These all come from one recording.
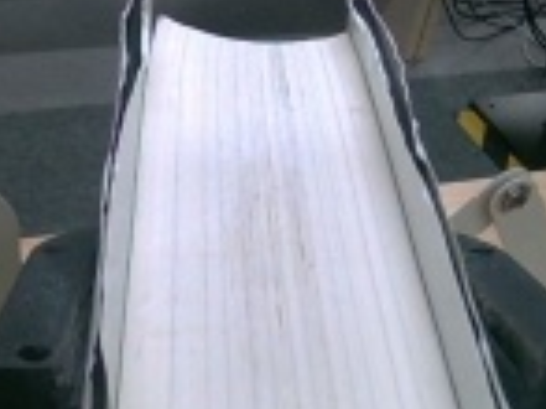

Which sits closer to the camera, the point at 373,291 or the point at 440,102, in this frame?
the point at 373,291
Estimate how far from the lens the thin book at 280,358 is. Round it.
8cm
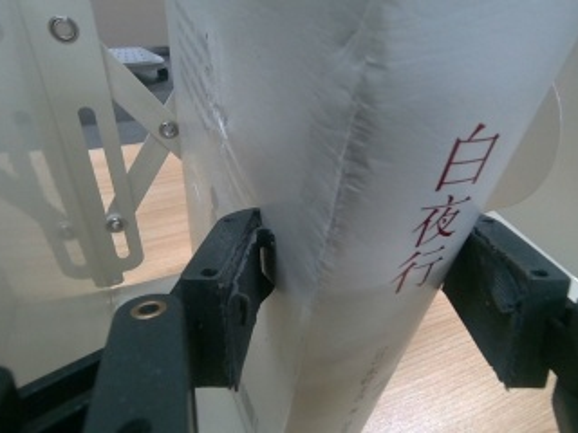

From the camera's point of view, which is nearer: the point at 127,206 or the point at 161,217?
the point at 127,206
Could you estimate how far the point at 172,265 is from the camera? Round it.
26cm
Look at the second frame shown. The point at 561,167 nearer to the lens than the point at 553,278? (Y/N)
N
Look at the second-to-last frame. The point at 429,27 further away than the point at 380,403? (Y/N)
Y
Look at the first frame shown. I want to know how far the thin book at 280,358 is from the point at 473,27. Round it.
193cm
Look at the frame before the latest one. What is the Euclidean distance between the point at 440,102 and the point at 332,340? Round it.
167cm
